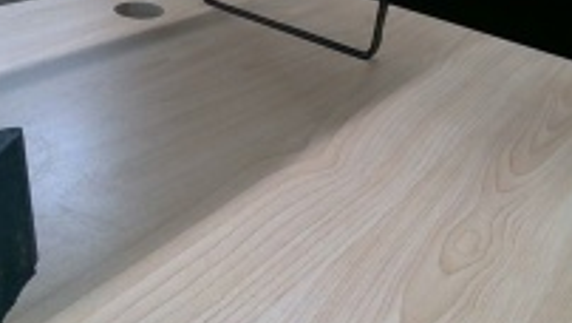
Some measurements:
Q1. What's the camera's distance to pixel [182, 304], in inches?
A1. 13.7

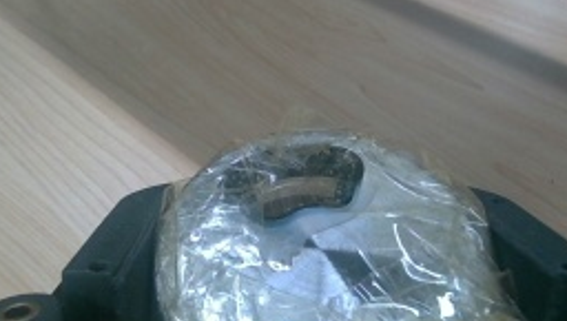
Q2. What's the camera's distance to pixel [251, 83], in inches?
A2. 17.3

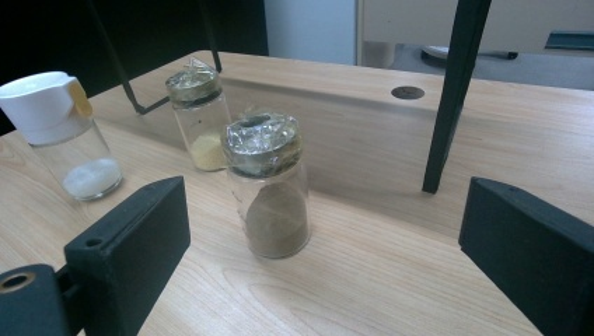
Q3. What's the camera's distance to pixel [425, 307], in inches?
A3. 10.6

